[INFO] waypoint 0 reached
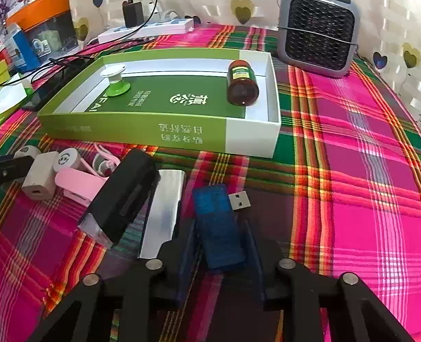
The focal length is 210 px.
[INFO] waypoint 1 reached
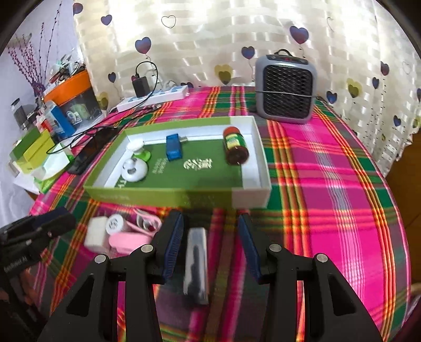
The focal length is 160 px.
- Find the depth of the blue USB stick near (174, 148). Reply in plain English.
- Seen from the camera, the blue USB stick near (174, 148) lies at a depth of 9.3 in.
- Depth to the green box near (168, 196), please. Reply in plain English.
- The estimated depth of the green box near (168, 196) from the camera is 6.4 in.
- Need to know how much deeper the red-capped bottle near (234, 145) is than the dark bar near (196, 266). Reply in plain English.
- Along the depth axis, the red-capped bottle near (234, 145) lies beyond the dark bar near (196, 266) by 2.7 in.
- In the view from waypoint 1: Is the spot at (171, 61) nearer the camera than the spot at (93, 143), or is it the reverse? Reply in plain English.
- In the comparison between the spot at (171, 61) and the spot at (93, 143), the closer to the camera is the spot at (93, 143).
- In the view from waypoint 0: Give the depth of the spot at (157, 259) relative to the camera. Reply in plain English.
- The estimated depth of the spot at (157, 259) from the camera is 3.1 in.
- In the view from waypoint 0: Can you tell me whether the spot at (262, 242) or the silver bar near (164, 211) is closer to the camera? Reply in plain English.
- Comparing the spot at (262, 242) with the silver bar near (164, 211), the nearer to the camera is the spot at (262, 242).
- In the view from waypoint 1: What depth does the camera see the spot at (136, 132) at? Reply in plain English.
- The estimated depth of the spot at (136, 132) from the camera is 10.8 in.
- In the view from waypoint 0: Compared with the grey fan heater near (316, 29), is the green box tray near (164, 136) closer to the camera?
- Yes
